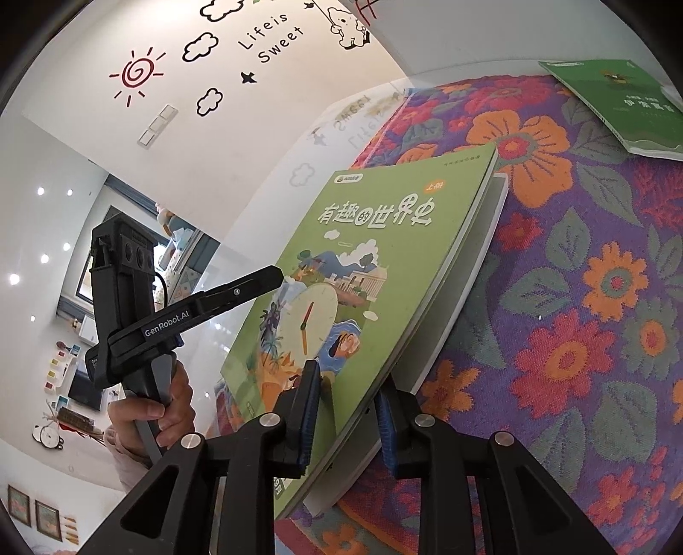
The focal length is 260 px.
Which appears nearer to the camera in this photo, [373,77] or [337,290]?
[337,290]

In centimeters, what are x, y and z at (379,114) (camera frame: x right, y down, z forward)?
(5.6, -29.4, 33.2)

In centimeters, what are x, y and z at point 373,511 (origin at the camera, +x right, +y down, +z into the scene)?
(1.6, 11.0, 10.6)

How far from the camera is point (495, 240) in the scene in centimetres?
12.7

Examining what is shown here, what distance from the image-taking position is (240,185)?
1.270 metres

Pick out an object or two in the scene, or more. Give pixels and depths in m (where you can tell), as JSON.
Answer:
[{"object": "floral cloth", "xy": [576, 320]}, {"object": "white-edged book", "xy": [470, 273], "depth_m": 0.123}]

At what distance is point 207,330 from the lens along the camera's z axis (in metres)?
0.374

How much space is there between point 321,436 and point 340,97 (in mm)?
1871

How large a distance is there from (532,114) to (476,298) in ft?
0.590

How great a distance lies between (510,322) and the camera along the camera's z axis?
10.7cm

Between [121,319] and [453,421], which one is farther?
[121,319]

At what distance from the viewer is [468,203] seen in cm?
11.0

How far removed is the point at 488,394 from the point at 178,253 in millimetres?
1788

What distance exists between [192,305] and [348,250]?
0.350ft

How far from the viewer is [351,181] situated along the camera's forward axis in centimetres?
20.7

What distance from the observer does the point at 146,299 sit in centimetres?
18.3

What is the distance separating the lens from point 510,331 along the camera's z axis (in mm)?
105

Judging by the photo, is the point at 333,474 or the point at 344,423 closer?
the point at 344,423
